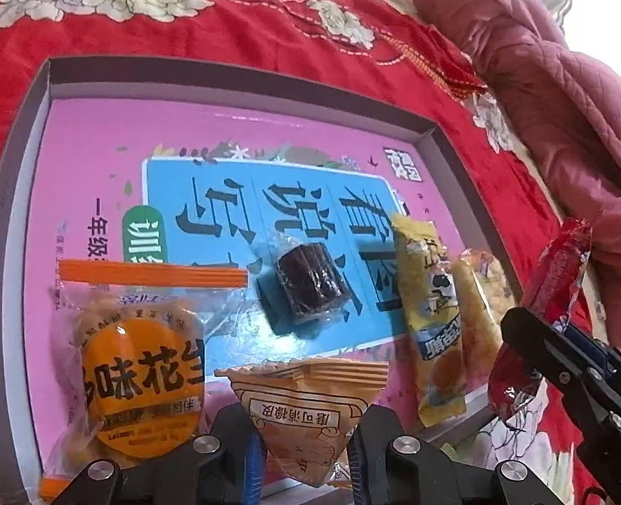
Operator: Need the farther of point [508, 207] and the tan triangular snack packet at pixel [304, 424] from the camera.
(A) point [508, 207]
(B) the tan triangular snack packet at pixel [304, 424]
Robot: (A) point [508, 207]
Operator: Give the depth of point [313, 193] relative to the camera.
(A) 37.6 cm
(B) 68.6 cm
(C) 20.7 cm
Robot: (C) 20.7 cm
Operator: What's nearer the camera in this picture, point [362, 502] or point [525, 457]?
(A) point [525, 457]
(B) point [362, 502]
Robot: (B) point [362, 502]
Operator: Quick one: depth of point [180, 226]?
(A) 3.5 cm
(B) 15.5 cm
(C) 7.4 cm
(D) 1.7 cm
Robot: (B) 15.5 cm
